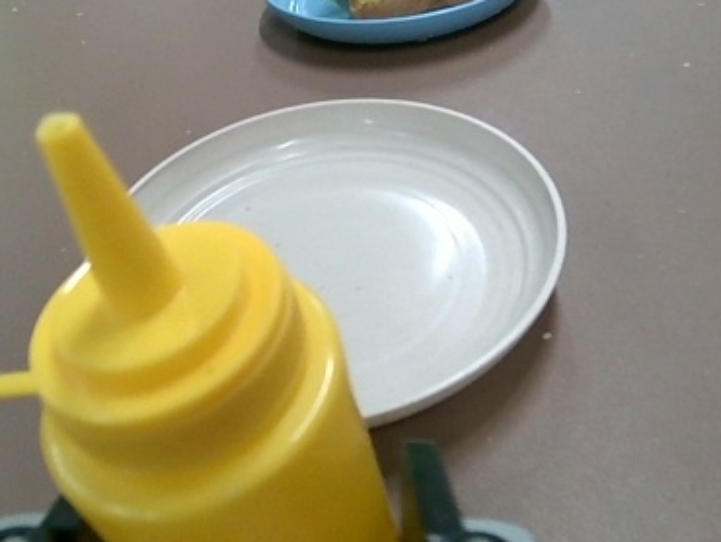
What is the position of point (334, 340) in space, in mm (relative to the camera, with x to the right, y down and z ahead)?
(-4, 10, 117)

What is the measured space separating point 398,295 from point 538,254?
57mm

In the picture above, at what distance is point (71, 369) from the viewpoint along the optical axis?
0.10 metres

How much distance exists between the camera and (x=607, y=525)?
9.26 inches

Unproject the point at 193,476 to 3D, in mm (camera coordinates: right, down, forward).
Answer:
(-23, 28, 103)

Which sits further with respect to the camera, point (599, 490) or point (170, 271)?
point (599, 490)

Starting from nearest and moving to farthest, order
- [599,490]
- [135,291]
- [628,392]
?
1. [135,291]
2. [599,490]
3. [628,392]

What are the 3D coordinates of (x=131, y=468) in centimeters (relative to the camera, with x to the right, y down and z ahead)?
(-3.1, 2.7, 10.3)

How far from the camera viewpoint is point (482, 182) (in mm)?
342

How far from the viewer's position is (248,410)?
0.333 ft

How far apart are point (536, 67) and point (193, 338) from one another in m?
0.39

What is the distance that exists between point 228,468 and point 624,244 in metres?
0.26

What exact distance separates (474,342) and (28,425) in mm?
172

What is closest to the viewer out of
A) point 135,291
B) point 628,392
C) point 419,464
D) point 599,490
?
point 135,291

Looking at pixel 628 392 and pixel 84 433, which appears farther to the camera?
pixel 628 392

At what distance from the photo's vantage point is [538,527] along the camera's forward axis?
237mm

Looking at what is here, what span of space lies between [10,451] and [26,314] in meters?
0.07

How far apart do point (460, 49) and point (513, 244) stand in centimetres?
20.0

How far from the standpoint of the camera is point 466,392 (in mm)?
277

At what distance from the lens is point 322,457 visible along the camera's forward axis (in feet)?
0.36

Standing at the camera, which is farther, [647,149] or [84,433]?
[647,149]

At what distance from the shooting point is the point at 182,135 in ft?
1.42

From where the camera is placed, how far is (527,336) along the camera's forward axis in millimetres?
292
